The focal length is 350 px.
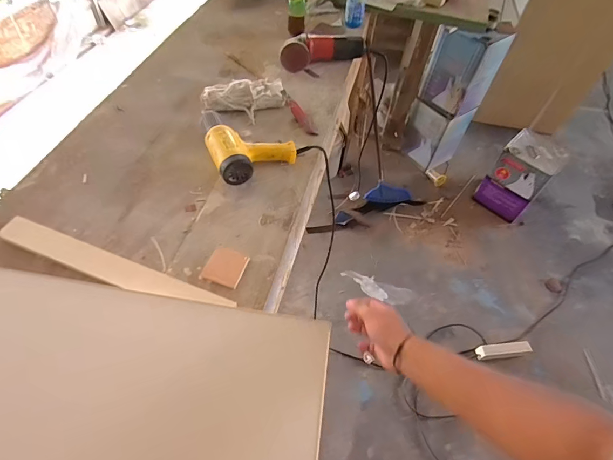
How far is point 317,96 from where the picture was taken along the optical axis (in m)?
0.987

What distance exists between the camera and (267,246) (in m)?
0.700

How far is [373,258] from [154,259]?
114.8cm

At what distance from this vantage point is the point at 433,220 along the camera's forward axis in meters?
1.786

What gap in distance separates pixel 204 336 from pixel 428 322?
1.138 m

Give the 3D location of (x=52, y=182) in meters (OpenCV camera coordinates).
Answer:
(-0.558, -0.105, 0.757)

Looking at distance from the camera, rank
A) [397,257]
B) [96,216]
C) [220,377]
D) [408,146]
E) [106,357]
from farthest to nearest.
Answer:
[408,146] > [397,257] > [96,216] > [220,377] > [106,357]

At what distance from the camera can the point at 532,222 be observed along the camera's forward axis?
177.0 centimetres

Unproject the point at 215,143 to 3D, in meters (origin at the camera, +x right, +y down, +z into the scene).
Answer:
(-0.204, -0.191, 0.778)

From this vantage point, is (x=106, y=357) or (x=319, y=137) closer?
(x=106, y=357)

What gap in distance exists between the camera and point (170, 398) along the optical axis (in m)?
0.495

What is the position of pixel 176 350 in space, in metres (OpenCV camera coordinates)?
(-0.197, 0.181, 0.526)

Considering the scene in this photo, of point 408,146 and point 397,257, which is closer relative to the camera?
point 397,257

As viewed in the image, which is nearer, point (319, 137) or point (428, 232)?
point (319, 137)

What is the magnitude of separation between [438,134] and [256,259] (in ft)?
4.817

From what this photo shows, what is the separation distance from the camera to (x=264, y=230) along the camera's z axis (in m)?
0.717

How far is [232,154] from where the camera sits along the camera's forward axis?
746 millimetres

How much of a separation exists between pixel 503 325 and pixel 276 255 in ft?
4.159

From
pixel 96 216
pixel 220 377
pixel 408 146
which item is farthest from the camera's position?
pixel 408 146

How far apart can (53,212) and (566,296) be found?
74.93 inches

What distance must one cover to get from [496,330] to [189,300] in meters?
1.403

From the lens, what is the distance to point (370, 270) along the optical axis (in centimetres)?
163.6

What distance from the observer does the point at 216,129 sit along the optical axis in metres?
0.800
